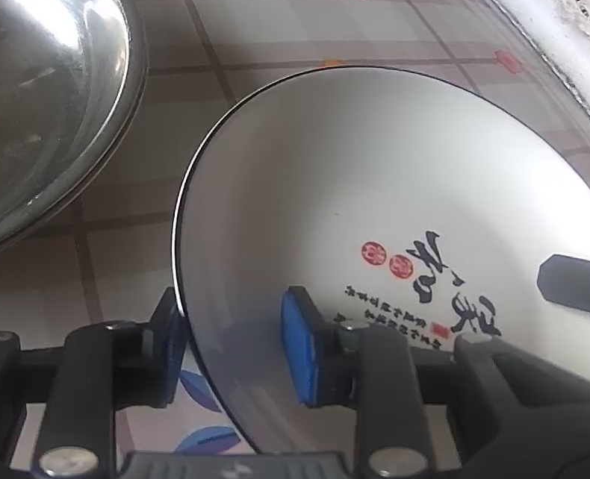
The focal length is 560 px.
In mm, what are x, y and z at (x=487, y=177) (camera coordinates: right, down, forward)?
(79, -23, 217)

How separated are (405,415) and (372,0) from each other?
0.970 ft

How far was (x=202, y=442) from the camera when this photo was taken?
0.505 ft

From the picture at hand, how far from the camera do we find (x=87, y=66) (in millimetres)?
200

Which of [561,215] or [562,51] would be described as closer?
[561,215]

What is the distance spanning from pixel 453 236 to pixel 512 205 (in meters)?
0.032

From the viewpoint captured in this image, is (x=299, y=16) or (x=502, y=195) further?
(x=299, y=16)

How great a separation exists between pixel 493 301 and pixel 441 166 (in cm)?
5.6

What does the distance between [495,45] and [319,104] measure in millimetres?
200

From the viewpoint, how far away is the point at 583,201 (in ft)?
0.685

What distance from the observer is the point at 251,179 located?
0.173m

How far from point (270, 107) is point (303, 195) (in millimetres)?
32

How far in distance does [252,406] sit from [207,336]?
0.021 meters

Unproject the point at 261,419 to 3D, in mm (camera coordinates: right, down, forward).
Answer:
(-7, 44, 131)

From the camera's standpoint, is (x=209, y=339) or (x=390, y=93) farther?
(x=390, y=93)

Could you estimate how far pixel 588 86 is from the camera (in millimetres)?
338

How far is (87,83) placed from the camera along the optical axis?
7.72 inches

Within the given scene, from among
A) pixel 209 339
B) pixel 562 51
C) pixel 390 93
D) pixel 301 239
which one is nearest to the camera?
pixel 209 339

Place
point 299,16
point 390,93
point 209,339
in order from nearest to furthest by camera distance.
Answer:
point 209,339
point 390,93
point 299,16

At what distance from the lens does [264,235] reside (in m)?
0.172

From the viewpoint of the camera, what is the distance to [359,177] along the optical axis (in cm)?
20.2

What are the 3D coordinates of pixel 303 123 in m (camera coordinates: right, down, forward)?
(0.003, -0.040, 0.189)

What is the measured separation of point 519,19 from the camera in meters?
0.386
